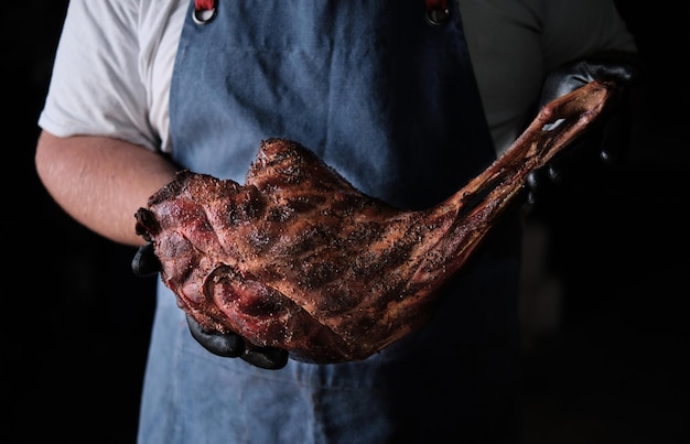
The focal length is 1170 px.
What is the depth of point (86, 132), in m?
1.293
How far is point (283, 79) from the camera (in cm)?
122.2
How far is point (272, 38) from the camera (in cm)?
122.3
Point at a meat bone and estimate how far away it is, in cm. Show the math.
Position in the image: (334, 240)
Edges: (169, 287), (615, 95)
Size in pixels = √((615 - 169)² + (287 - 95)²) = 486 px
Real size ≈ 42.8 cm
Distance from the camera = focal length × real size / size in pixels = 1170 × 42.8 / 486 = 103.0 cm
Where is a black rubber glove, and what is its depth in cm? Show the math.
Position in the image: (595, 138)
Edges: (531, 210), (618, 55)
Size in pixels = √((618 - 531)² + (210 - 55)²) = 178 px
Real size ≈ 17.2 cm
Distance from the camera = focal length × real size / size in pixels = 1170 × 17.2 / 178 = 113.1 cm
